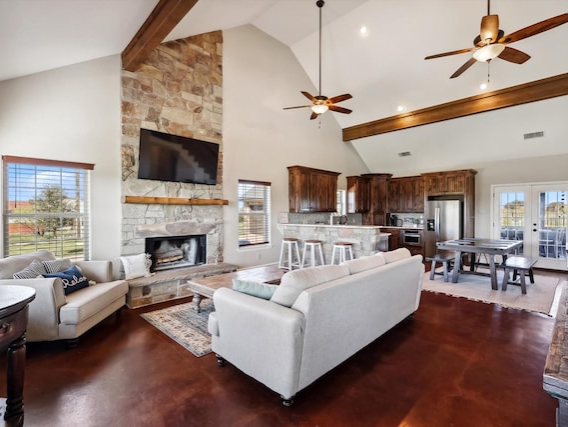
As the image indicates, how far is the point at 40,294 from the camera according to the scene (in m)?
2.82

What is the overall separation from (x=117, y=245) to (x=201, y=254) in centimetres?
143

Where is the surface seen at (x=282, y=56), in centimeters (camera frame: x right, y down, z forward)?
(-4, -377, 684)

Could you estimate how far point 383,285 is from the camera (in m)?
2.76

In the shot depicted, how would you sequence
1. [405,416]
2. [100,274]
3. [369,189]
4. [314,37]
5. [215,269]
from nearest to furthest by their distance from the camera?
[405,416] → [100,274] → [215,269] → [314,37] → [369,189]

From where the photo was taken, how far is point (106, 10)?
10.5 ft

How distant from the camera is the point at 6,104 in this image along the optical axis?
3641 mm

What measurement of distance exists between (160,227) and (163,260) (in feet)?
1.97

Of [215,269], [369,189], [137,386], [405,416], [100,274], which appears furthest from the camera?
[369,189]

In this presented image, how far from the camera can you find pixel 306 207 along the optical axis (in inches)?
279

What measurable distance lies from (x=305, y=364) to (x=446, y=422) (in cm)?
99

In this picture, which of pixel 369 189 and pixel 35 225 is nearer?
pixel 35 225

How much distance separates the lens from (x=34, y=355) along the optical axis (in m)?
2.84

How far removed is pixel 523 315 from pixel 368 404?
9.86ft

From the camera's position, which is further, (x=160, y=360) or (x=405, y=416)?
(x=160, y=360)

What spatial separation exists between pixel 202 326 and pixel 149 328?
62cm

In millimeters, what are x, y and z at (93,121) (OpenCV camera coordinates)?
(-2801, -1354, 4292)

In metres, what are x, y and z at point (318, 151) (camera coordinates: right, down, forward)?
(0.98, -1.71, 7.84)

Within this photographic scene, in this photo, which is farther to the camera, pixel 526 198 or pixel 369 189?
pixel 369 189

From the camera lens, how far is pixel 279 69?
677cm

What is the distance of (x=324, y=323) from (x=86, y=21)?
13.4ft

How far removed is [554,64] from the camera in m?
4.94

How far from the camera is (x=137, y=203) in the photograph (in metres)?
4.65
